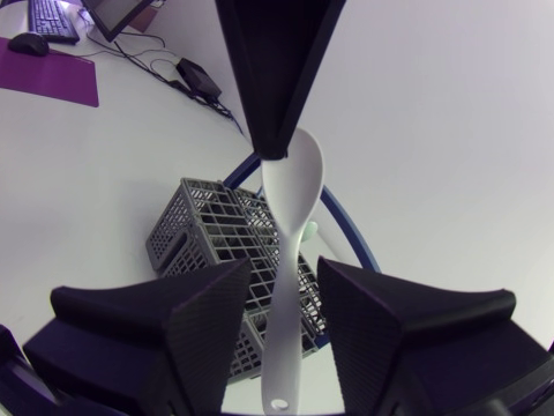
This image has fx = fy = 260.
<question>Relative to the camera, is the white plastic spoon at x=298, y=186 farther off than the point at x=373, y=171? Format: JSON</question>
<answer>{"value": false}</answer>
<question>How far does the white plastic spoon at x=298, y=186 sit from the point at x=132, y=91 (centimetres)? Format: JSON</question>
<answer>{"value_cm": 66.5}</answer>
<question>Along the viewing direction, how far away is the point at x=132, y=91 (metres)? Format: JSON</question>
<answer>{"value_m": 0.564}</answer>
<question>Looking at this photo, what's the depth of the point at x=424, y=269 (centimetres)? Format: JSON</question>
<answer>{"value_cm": 61.1}</answer>
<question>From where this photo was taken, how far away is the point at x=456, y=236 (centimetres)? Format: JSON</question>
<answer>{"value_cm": 56.5}</answer>
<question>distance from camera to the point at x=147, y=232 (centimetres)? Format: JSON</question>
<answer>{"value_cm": 33.9}</answer>
